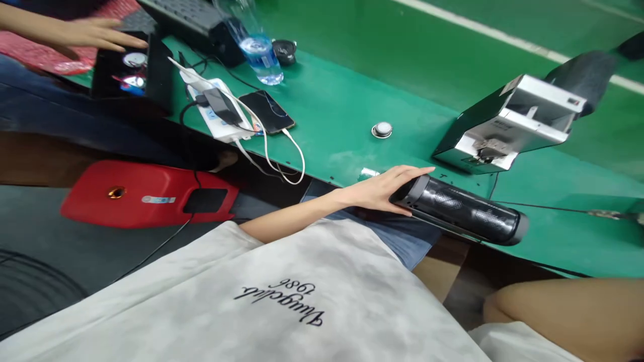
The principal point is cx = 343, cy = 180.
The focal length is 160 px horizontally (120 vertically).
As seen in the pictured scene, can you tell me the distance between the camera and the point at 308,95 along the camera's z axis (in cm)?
40.9

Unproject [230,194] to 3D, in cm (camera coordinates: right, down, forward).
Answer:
(-69.4, 11.4, 96.7)

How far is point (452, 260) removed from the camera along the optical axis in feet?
2.420

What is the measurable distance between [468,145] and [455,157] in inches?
1.61

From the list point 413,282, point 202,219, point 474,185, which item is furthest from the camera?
point 202,219

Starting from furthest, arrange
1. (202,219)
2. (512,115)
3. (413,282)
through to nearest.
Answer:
(202,219) > (413,282) > (512,115)

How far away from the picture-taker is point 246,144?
0.375 meters

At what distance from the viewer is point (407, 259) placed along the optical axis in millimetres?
488

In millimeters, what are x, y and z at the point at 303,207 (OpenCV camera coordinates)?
(-87, 76, 344)

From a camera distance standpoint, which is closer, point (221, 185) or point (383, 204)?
point (383, 204)

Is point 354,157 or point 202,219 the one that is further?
point 202,219

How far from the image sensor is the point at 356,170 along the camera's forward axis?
1.243ft

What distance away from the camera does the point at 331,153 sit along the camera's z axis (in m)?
0.384

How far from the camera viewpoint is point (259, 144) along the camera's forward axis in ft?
1.244

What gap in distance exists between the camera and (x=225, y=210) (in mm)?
964

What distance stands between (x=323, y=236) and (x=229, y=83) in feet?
1.813

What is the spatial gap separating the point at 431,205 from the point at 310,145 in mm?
311

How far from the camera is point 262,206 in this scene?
1044mm

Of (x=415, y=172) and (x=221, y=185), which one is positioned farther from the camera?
(x=221, y=185)

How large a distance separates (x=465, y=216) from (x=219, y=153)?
124.5cm

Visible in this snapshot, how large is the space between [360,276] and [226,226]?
26.5 centimetres

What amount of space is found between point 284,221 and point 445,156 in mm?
409

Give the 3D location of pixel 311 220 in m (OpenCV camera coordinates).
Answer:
(-0.067, 0.112, 0.337)
